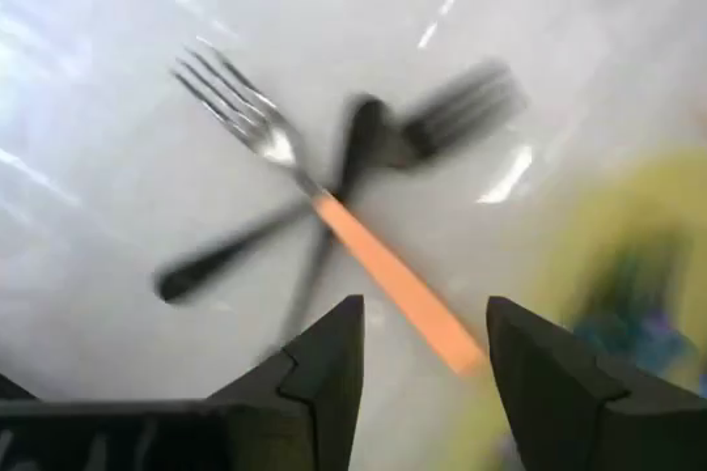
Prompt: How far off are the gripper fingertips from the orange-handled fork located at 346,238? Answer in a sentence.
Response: Measured from the fingertips, the orange-handled fork located at 346,238 is 11.0 centimeters away.

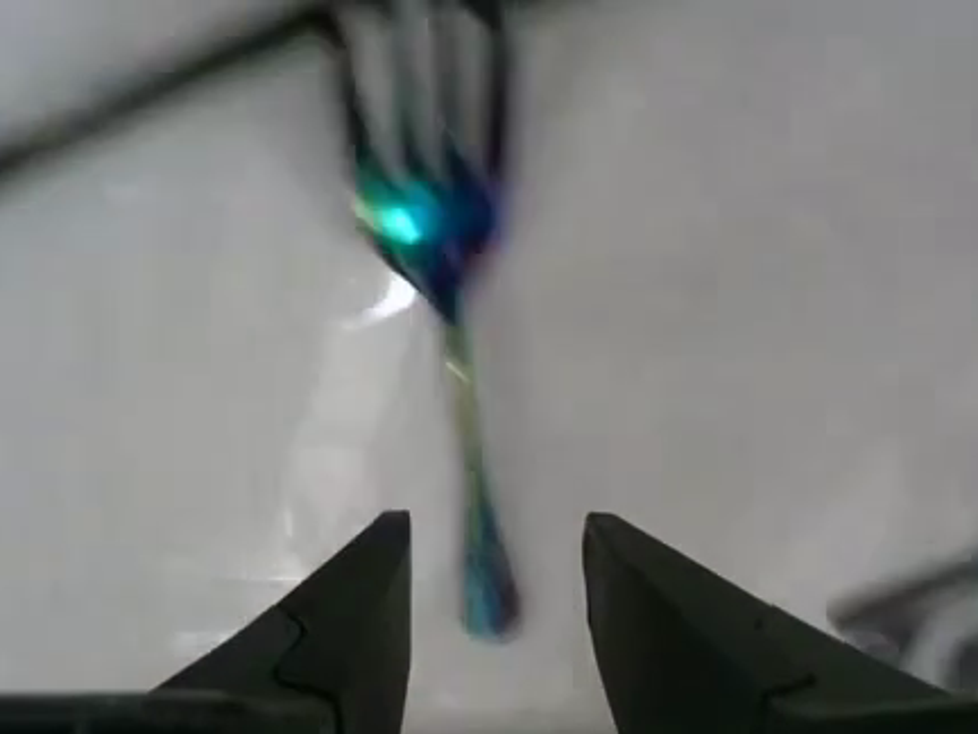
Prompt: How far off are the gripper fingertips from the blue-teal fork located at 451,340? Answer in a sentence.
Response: Measured from the fingertips, the blue-teal fork located at 451,340 is 4.0 centimeters away.

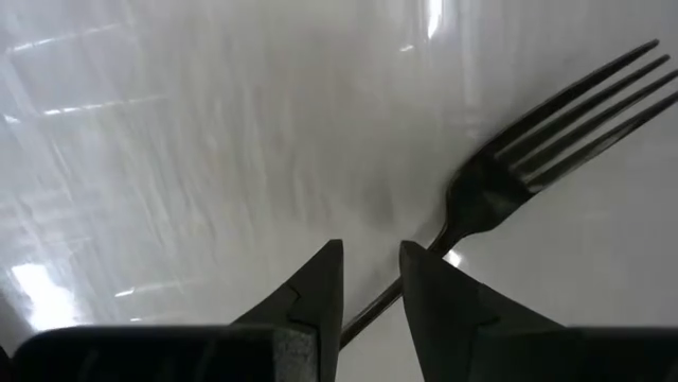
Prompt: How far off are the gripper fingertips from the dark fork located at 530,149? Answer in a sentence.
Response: Measured from the fingertips, the dark fork located at 530,149 is 5.9 centimeters away.

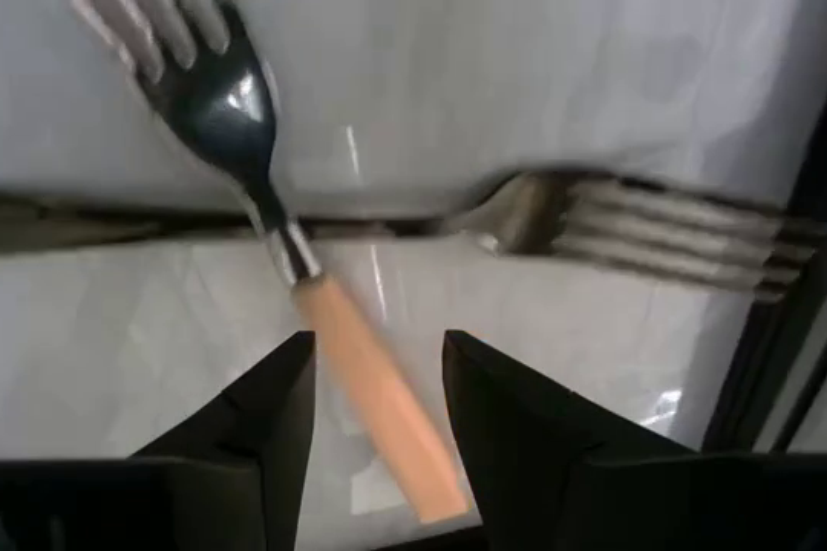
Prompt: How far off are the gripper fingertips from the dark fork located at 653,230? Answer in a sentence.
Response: Measured from the fingertips, the dark fork located at 653,230 is 8.3 centimeters away.

